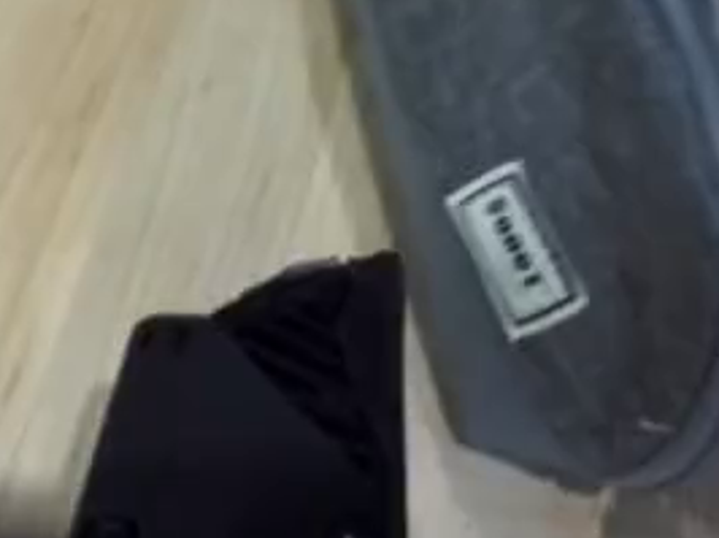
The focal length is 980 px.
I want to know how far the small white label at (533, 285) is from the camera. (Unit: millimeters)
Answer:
about 218 mm
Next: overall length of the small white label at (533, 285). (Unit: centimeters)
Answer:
about 3.7 cm
